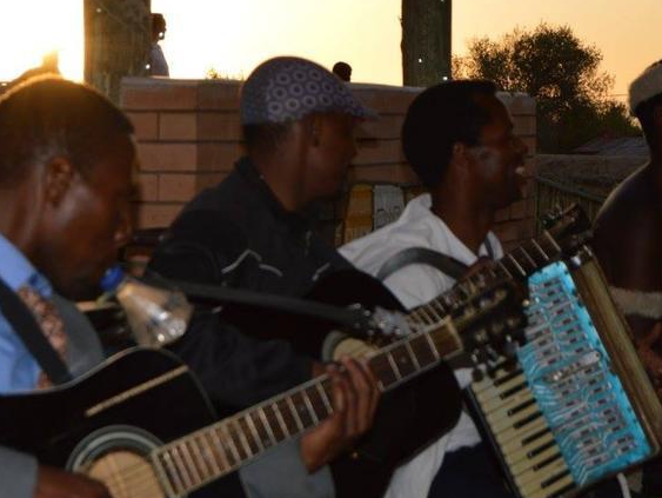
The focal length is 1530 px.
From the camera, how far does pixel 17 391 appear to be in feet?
8.95

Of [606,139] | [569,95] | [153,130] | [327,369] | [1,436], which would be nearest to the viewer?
[1,436]

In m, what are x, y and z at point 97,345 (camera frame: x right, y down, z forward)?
(-0.46, 0.19, 2.99)

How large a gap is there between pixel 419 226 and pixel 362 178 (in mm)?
2699

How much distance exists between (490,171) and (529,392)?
2.75 ft

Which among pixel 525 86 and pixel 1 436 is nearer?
pixel 1 436

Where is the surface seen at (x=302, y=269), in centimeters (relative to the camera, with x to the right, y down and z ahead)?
(-7, 5, 392)

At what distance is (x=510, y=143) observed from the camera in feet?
15.1

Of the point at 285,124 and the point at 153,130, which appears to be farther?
the point at 153,130

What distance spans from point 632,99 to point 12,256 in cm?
312

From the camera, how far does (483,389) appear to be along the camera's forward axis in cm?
395

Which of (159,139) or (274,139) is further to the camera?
(159,139)

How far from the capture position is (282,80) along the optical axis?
13.4ft

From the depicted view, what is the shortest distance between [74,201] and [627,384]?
71.8 inches

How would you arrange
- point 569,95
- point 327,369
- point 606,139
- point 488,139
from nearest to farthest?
point 327,369
point 488,139
point 606,139
point 569,95

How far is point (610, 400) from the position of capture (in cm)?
399

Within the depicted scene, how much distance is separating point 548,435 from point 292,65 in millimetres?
1190

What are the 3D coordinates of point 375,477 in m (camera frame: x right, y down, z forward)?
(0.11, 0.55, 3.74)

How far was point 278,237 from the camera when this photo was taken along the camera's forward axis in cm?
392

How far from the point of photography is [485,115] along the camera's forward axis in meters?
4.55

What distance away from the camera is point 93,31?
5827 mm

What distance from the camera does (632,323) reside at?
479 centimetres

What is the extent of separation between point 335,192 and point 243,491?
4.03ft
